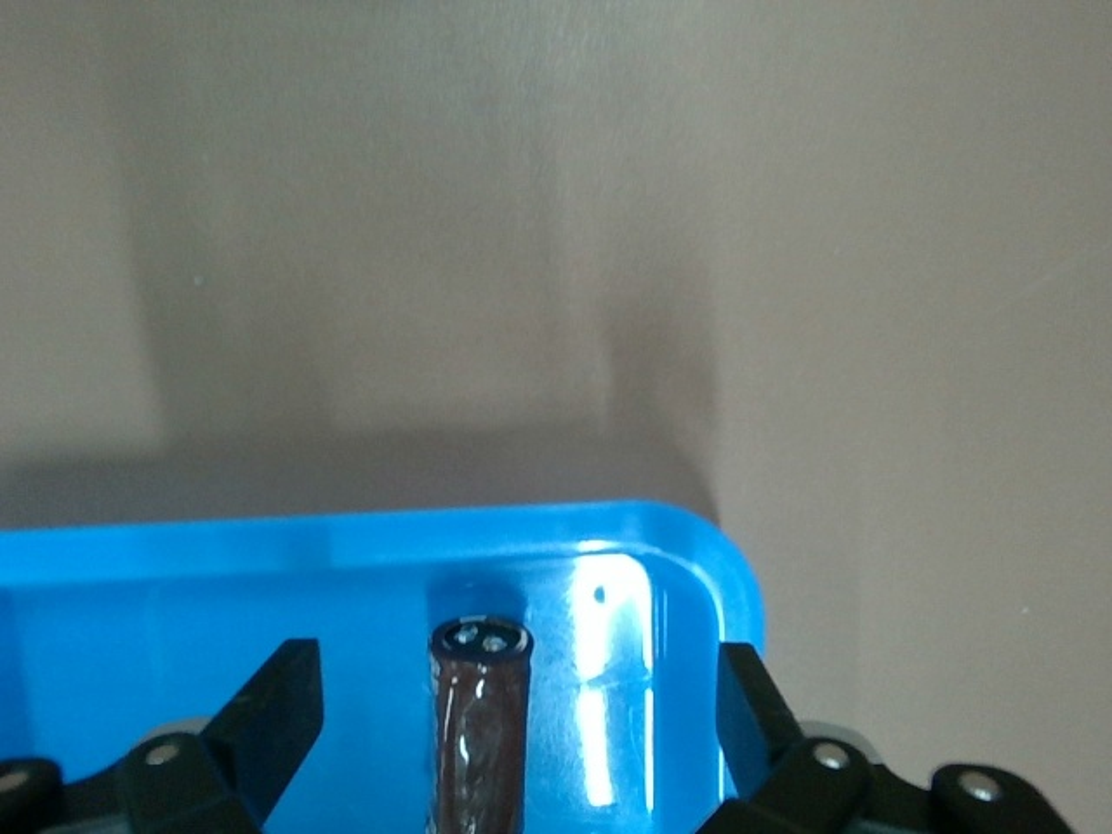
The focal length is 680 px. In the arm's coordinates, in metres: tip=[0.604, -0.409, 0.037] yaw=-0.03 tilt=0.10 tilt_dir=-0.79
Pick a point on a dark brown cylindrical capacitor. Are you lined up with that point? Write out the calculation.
Dark brown cylindrical capacitor: pixel (480, 652)
Where the gripper would land: (518, 628)
Error right in the image ≈ -0.010 m
Error up in the image ≈ -0.003 m
Image right, in the arm's axes = (cos(yaw), sin(yaw)) = (cos(-0.03), sin(-0.03)) = (1.000, -0.030)
Image up, in the arm's axes = (-sin(yaw), cos(yaw)) = (0.030, 1.000)
Move = error right * image right + error up * image up = -0.010 * (1.000, -0.030) + (-0.003) * (0.030, 1.000) = (-0.010, -0.003) m
Goal = tip + move = (0.604, -0.409) + (-0.010, -0.003) = (0.594, -0.412) m
Length of the move = sqrt((-0.010)^2 + (-0.003)^2) = 0.010 m
Lined up (within 0.02 m)? 0.010 < 0.02, so yes
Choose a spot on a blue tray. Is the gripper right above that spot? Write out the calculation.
Blue tray: pixel (132, 626)
Where the gripper would land: (518, 628)
Error right in the image ≈ -0.114 m
Error up in the image ≈ 0.000 m
Image right, in the arm's axes = (cos(yaw), sin(yaw)) = (cos(-0.03), sin(-0.03)) = (1.000, -0.030)
Image up, in the arm's axes = (-sin(yaw), cos(yaw)) = (0.030, 1.000)
Move = error right * image right + error up * image up = -0.114 * (1.000, -0.030) + 0.000 * (0.030, 1.000) = (-0.114, 0.003) m
Goal = tip + move = (0.604, -0.409) + (-0.114, 0.003) = (0.490, -0.406) m
Length of the move = sqrt((-0.114)^2 + 0.003^2) = 0.114 m
Lined up (within 0.02 m)? 0.114 >= 0.02, so no
